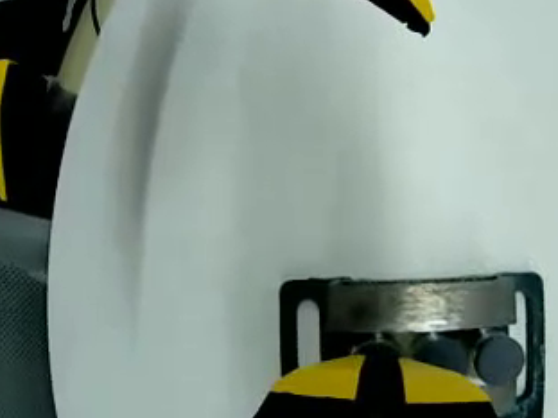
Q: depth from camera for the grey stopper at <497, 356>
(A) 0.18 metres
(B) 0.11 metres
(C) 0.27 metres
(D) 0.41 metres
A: (B)
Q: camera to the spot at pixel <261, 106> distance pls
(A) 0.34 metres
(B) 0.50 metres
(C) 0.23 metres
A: (C)
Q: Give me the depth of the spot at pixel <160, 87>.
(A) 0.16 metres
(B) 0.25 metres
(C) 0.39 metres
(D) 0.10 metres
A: (B)
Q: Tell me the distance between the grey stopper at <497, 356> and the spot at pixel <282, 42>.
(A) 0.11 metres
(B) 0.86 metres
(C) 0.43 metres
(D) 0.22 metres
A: (D)
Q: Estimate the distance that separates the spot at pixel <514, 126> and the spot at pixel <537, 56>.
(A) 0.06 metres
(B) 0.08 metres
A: (A)
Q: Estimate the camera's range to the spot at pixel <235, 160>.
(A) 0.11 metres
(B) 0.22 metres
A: (B)
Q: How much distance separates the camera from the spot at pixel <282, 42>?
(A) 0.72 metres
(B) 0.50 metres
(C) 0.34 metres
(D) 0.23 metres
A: (D)
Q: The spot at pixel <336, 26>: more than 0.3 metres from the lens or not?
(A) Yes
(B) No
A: (B)
